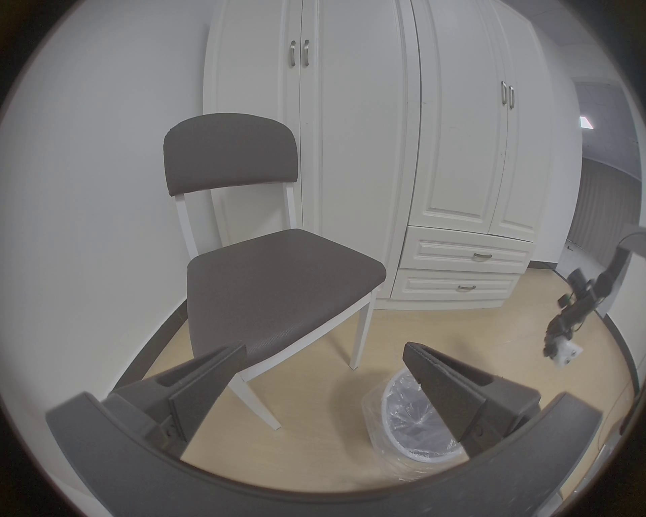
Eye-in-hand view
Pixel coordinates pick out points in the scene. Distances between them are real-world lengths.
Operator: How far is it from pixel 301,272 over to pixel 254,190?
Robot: That's roughly 44.7 cm.
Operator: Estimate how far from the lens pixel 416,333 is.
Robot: It's 69.8 cm away.
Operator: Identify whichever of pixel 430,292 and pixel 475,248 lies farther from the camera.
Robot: Pixel 430,292 is more distant.
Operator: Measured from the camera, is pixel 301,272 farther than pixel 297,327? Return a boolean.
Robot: True
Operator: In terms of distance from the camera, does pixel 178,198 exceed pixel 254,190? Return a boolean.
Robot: False
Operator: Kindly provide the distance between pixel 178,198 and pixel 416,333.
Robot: About 99.5 cm, straight-line.
